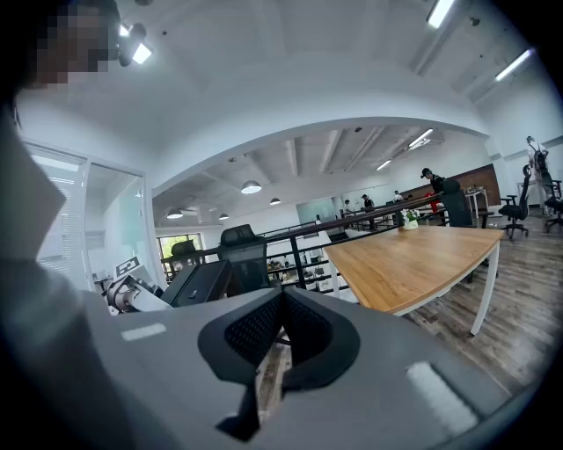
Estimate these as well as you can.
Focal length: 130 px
Looking at this photo, what's the depth of the spot at pixel (173,143)? Use metres. Format: JSON
=> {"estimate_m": 1.60}
What is the depth value of the spot at pixel (359,138)? Use metres. Format: JSON
=> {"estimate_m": 3.75}
How much further away from here is the spot at pixel (306,190) than the spot at pixel (367,112)? Use metres. Format: JSON
=> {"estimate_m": 4.58}
How far does the camera sit from the spot at pixel (253,110)? Use metres. Format: JSON
=> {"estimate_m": 1.40}
If I drew a straight line from the spot at pixel (367,112) to the spot at pixel (253,110), how long would it be? Use metres. Format: JSON
=> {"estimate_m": 1.45}
Let me know whether the spot at pixel (255,265) is farther from the camera than 3 meters. Format: JSON
=> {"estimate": false}
how far away is the spot at pixel (239,258) from the camera in this shot
Use metres. Format: JSON
=> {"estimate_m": 1.22}
